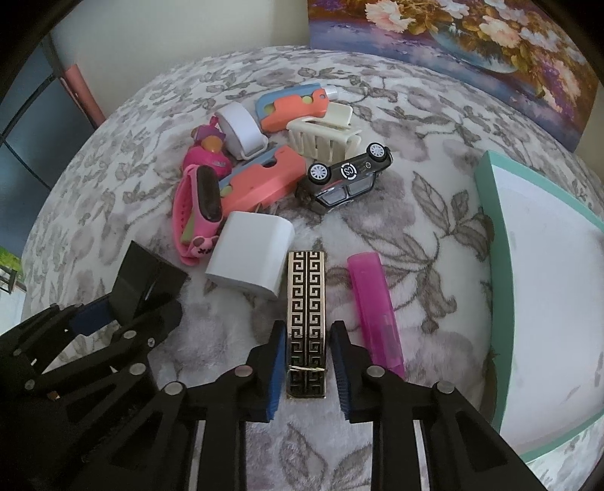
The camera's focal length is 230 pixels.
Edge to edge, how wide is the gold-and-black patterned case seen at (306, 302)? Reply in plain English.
The true width of the gold-and-black patterned case seen at (306, 302) is 1.9 centimetres.
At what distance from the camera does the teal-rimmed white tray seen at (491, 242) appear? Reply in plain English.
The camera sees the teal-rimmed white tray seen at (491, 242) at a depth of 12.5 centimetres.
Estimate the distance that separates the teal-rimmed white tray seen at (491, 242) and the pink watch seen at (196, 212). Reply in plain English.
The direct distance between the teal-rimmed white tray seen at (491, 242) and the pink watch seen at (196, 212) works out to 19.5 centimetres.
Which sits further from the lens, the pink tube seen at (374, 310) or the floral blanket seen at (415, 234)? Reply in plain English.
Of the floral blanket seen at (415, 234) and the pink tube seen at (374, 310), the more distant from the viewpoint is the floral blanket.
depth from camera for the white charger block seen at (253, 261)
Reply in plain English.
The white charger block seen at (253, 261) appears at a camera distance of 11.8 centimetres.
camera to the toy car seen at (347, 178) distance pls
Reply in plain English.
The camera is separated from the toy car seen at (347, 178) by 13.1 centimetres.
